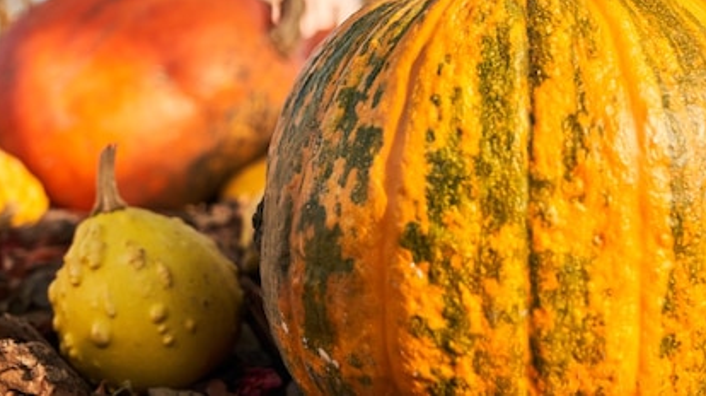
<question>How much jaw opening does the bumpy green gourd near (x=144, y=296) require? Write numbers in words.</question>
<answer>nine centimetres</answer>
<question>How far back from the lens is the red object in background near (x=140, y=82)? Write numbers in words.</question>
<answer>one hundred sixteen centimetres</answer>
